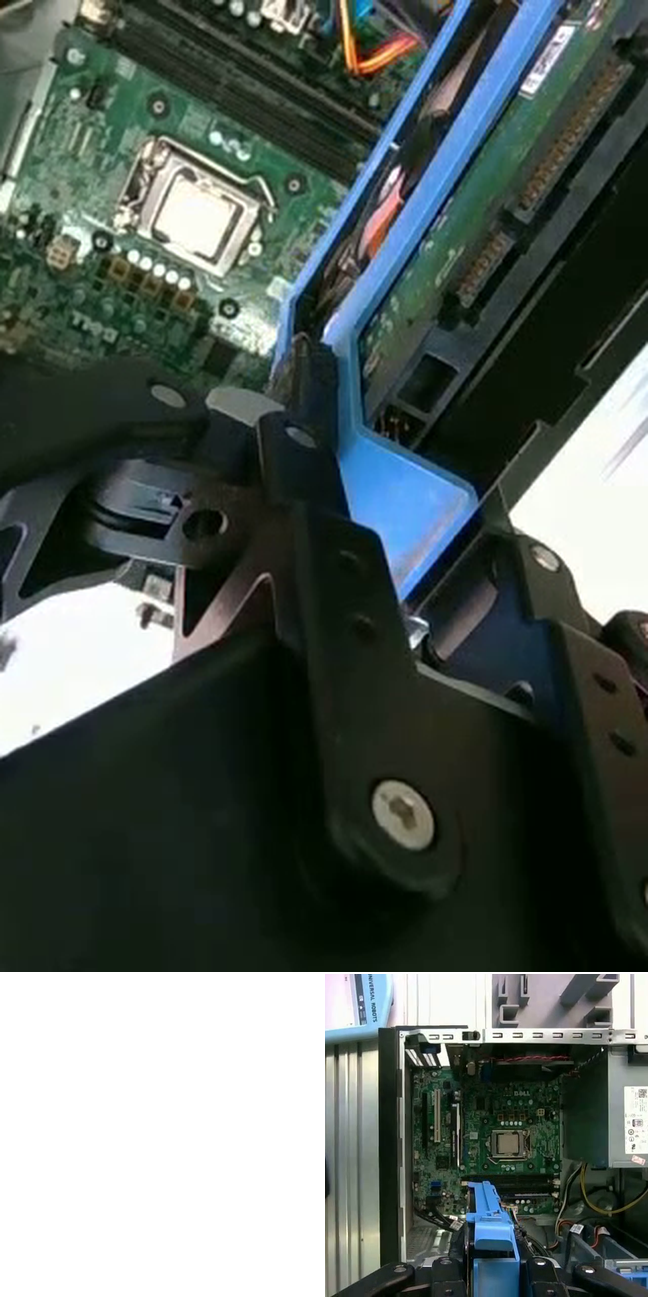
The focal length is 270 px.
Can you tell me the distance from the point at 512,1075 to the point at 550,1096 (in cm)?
10.6

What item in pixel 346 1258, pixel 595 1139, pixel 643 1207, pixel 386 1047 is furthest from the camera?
pixel 346 1258

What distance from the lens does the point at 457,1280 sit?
0.097m

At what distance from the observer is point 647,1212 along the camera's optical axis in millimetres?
392

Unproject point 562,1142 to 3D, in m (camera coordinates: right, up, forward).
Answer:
(0.129, -0.012, 0.461)

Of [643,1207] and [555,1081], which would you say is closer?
[643,1207]

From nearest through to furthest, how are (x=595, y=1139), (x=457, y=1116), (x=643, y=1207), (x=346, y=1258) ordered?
1. (x=595, y=1139)
2. (x=457, y=1116)
3. (x=643, y=1207)
4. (x=346, y=1258)

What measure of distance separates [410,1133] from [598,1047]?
0.291 m

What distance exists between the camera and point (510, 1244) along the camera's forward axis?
12.5 centimetres

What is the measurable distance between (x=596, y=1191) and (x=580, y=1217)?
52 millimetres

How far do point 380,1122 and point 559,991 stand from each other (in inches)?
15.04

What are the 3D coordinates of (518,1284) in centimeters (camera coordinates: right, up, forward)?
(1.4, -6.7, 12.0)

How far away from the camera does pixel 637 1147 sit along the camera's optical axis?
1.033ft

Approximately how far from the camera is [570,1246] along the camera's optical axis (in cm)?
39.0

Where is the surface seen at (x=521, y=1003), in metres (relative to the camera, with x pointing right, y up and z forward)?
(0.060, 0.223, 0.455)

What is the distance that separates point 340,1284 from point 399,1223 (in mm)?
274

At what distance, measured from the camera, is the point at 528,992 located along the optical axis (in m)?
0.438

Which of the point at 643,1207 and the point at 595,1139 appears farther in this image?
the point at 643,1207

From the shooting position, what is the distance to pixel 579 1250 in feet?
1.219

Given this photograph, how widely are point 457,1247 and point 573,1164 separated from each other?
1.225 ft

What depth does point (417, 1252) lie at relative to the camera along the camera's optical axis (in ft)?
1.090

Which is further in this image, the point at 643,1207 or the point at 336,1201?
the point at 336,1201

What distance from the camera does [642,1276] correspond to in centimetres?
30.1
